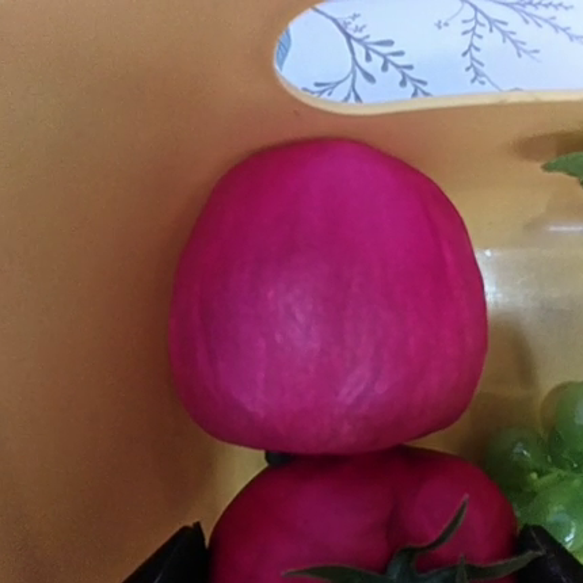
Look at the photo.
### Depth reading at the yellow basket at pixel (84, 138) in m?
0.068

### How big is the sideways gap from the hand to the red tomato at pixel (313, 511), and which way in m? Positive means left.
+0.009

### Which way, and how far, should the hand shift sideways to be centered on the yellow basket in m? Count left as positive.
+0.049

